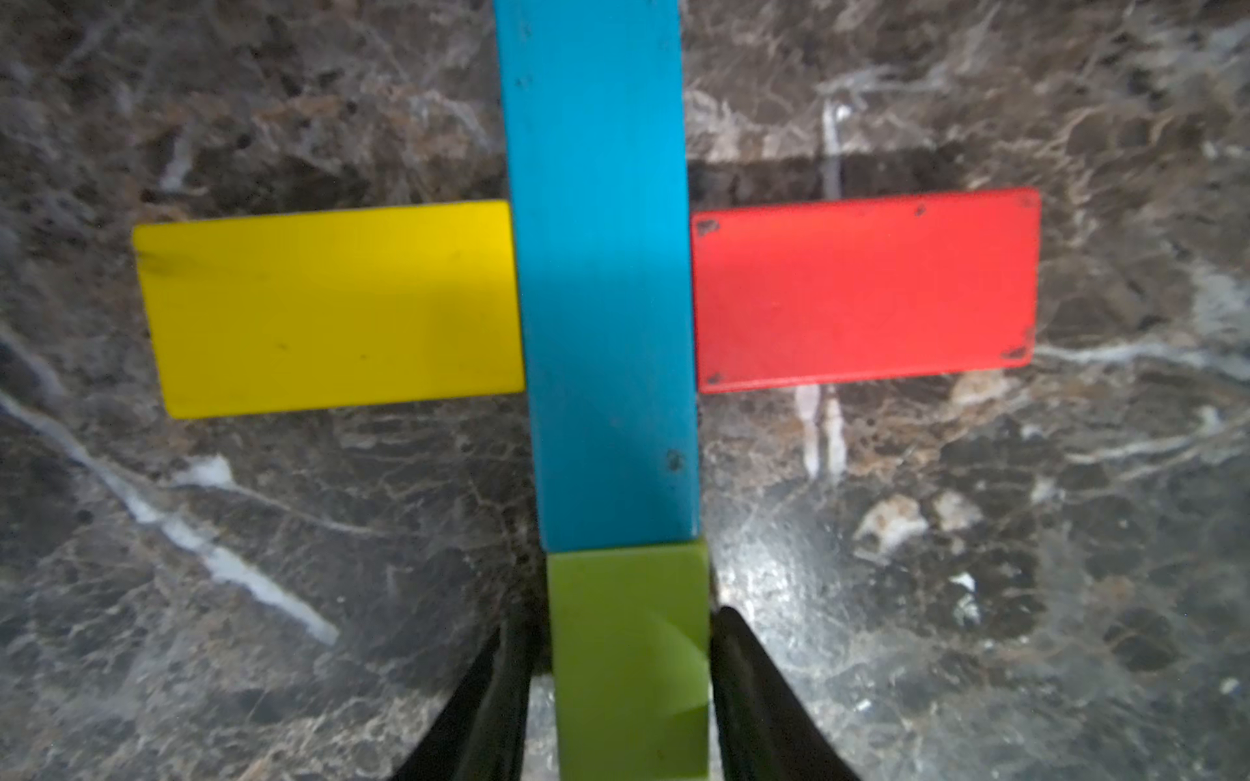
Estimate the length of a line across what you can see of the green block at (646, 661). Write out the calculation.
True size ≈ 2.9 cm
Opposite edges: (553, 667), (707, 658)
Apparent size = √((707 − 553)² + (667 − 658)²) = 154 px
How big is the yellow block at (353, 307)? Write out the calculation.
True size ≈ 5.9 cm
Opposite edges: (149, 323), (516, 295)
Apparent size = √((516 − 149)² + (323 − 295)²) = 368 px
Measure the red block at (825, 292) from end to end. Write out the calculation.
True size ≈ 6.0 cm
Opposite edges: (694, 303), (1036, 277)
Apparent size = √((1036 − 694)² + (303 − 277)²) = 343 px
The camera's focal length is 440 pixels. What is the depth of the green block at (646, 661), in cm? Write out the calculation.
Distance = focal length × true size ÷ apparent size = 440 × 2.9 ÷ 154 = 8.3 cm
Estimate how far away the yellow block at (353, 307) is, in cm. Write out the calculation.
Distance = focal length × true size ÷ apparent size = 440 × 5.9 ÷ 368 = 7.1 cm
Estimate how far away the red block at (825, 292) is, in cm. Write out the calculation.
Distance = focal length × true size ÷ apparent size = 440 × 6.0 ÷ 343 = 7.7 cm
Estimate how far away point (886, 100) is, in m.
0.086
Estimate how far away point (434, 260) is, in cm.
7.2
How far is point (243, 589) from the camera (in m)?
0.093
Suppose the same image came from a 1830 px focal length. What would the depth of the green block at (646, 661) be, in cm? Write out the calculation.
Distance = focal length × true size ÷ apparent size = 1830 × 2.9 ÷ 154 = 34.5 cm
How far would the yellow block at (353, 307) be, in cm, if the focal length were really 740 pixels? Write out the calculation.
Distance = focal length × true size ÷ apparent size = 740 × 5.9 ÷ 368 = 11.9 cm
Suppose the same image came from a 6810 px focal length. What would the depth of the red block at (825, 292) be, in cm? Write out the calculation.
Distance = focal length × true size ÷ apparent size = 6810 × 6.0 ÷ 343 = 119.1 cm
